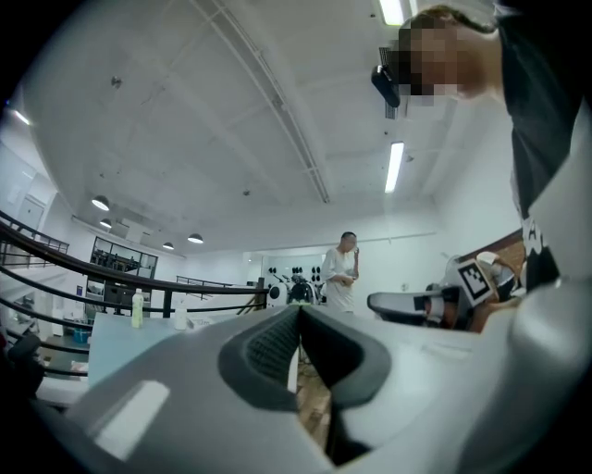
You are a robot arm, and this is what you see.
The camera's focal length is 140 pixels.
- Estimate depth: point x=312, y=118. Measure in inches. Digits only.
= 77.9
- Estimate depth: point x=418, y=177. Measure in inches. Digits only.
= 111.6
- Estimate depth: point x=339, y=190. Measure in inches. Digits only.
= 152.8
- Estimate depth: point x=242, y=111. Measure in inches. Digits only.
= 70.8
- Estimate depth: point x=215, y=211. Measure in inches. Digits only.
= 188.4
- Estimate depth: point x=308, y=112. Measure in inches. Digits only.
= 73.1
